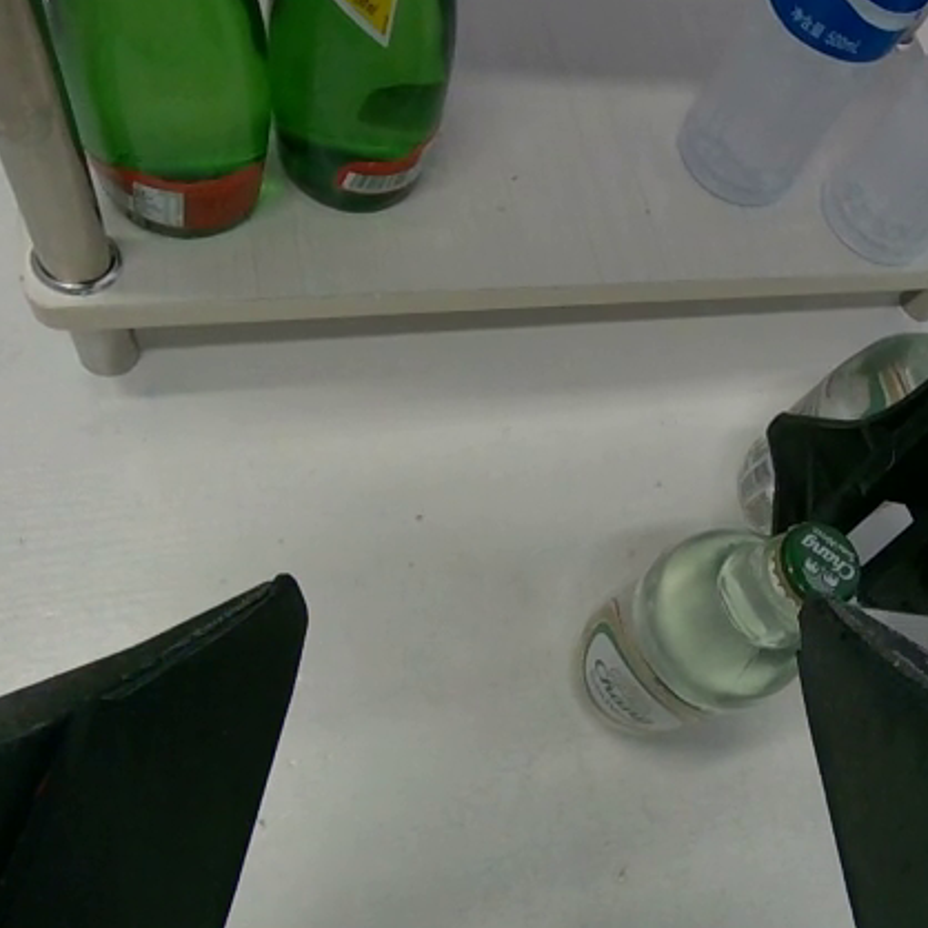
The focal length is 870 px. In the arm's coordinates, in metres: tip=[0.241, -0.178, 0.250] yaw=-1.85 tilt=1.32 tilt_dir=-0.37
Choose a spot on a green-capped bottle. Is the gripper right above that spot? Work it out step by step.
Green-capped bottle: pixel (360, 34)
Going straight down, the gripper lands at: (377, 774)
Error right in the image ≈ -0.049 m
Error up in the image ≈ 0.218 m
Image right, in the arm's axes = (cos(yaw), sin(yaw)) = (cos(-1.85), sin(-1.85)) = (-0.276, -0.961)
Image up, in the arm's axes = (-sin(yaw), cos(yaw)) = (0.961, -0.276)
Move = error right · image right + error up · image up = -0.049 · (-0.276, -0.961) + 0.218 · (0.961, -0.276) = (0.223, -0.013) m
New position = tip + move = (0.241, -0.178) + (0.223, -0.013) = (0.464, -0.191) m
Distance to move = √(0.223² + (-0.013)²) = 0.223 m
Lined up (within 0.02 m)? 0.223 ≥ 0.02, so no
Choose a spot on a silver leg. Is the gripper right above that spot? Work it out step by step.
Silver leg: pixel (109, 354)
Going straight down, the gripper lands at: (377, 774)
Error right in the image ≈ -0.132 m
Error up in the image ≈ 0.162 m
Image right, in the arm's axes = (cos(yaw), sin(yaw)) = (cos(-1.85), sin(-1.85)) = (-0.276, -0.961)
Image up, in the arm's axes = (-sin(yaw), cos(yaw)) = (0.961, -0.276)
Move = error right · image right + error up · image up = -0.132 · (-0.276, -0.961) + 0.162 · (0.961, -0.276) = (0.192, 0.082) m
New position = tip + move = (0.241, -0.178) + (0.192, 0.082) = (0.433, -0.096) m
Distance to move = √(0.192² + 0.082²) = 0.209 m
Lined up (within 0.02 m)? 0.209 ≥ 0.02, so no
